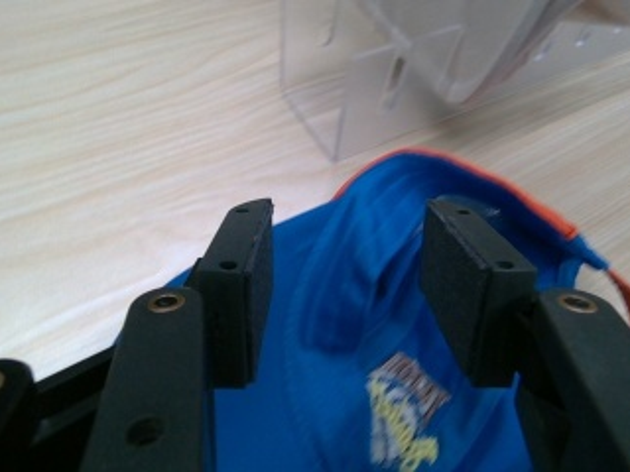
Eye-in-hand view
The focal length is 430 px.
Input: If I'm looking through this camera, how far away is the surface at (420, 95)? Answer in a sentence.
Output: The camera is separated from the surface at (420, 95) by 23.2 centimetres.
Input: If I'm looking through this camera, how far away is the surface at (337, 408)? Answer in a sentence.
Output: The camera is separated from the surface at (337, 408) by 16.1 centimetres.
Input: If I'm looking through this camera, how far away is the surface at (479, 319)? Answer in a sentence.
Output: The camera is separated from the surface at (479, 319) by 8.0 centimetres.
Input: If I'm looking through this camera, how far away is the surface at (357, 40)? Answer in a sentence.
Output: The camera is separated from the surface at (357, 40) by 26.1 centimetres.
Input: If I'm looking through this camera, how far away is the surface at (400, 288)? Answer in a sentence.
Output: The camera is separated from the surface at (400, 288) by 17.9 centimetres.
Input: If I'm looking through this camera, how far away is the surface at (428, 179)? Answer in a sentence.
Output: The camera is separated from the surface at (428, 179) by 18.4 centimetres.
